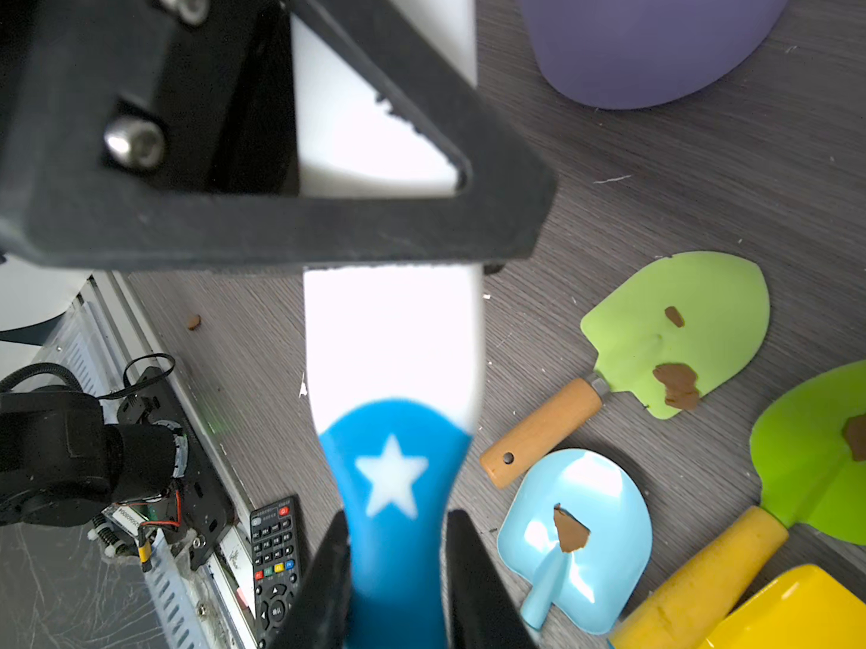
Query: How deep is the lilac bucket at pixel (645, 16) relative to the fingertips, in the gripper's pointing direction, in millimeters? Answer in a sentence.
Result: The gripper's remaining advance to be level with the lilac bucket at pixel (645, 16) is 189 millimeters.
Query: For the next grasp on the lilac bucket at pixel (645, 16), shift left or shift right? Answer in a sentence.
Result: To center on the lilac bucket at pixel (645, 16), the arm must translate right.
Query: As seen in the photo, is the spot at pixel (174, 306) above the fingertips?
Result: Yes.
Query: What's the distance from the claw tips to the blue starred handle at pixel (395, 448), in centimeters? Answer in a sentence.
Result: Measured at the fingertips, my distance to the blue starred handle at pixel (395, 448) is 4 centimeters.
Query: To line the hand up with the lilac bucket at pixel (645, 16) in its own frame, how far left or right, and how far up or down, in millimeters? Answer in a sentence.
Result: The alignment correction needed for the lilac bucket at pixel (645, 16) in the gripper's own frame is 123 millimeters right and 119 millimeters up.
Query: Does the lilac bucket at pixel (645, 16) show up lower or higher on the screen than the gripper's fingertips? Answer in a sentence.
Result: In the picture, the lilac bucket at pixel (645, 16) appears higher than the gripper's fingertips.
